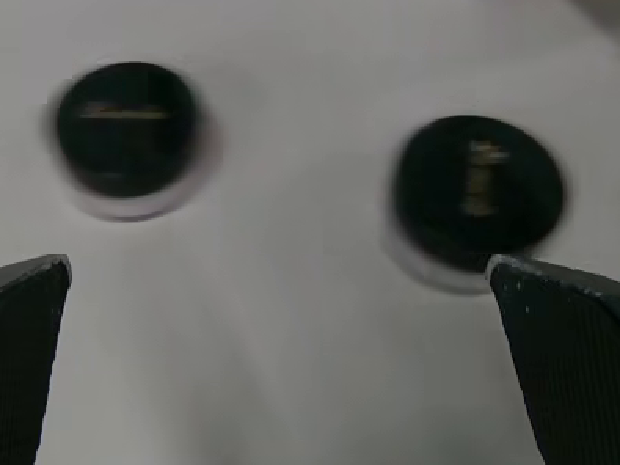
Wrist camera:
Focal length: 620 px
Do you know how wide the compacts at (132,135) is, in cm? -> Something like 5.0 cm.
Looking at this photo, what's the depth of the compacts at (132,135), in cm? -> I'd estimate 21.2 cm.
